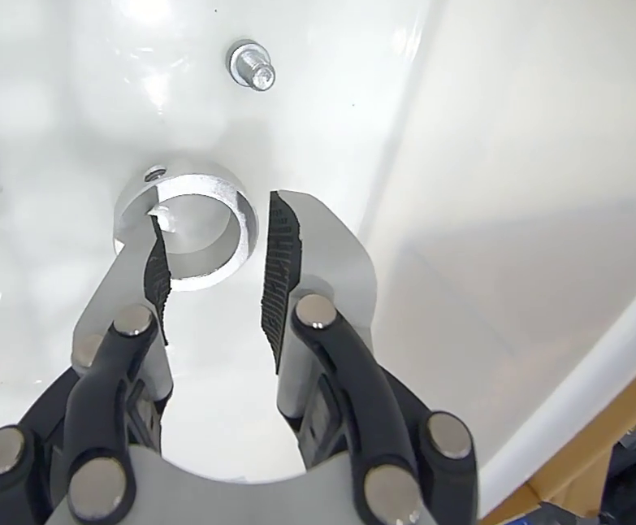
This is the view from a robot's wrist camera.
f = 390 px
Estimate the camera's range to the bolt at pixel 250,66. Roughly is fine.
0.10 m.
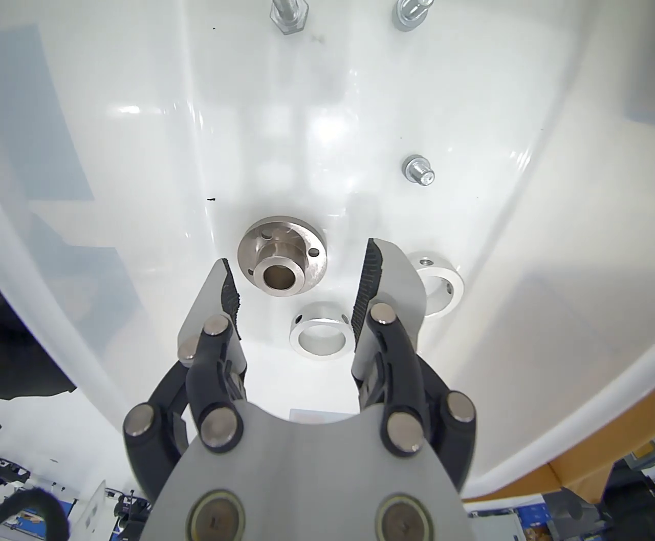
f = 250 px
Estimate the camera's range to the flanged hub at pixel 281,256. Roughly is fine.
0.14 m.
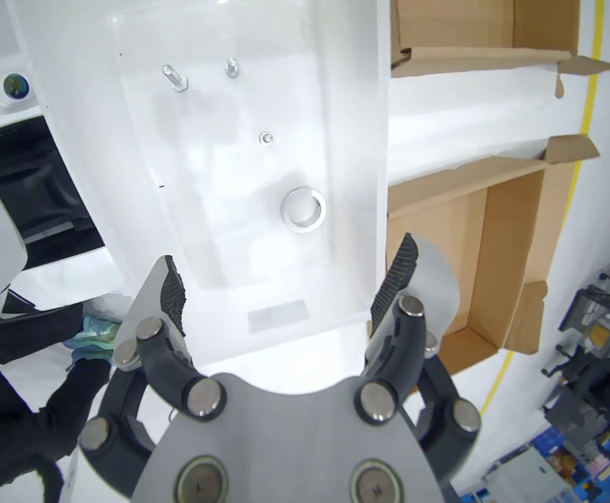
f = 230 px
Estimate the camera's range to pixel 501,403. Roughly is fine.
2.35 m.
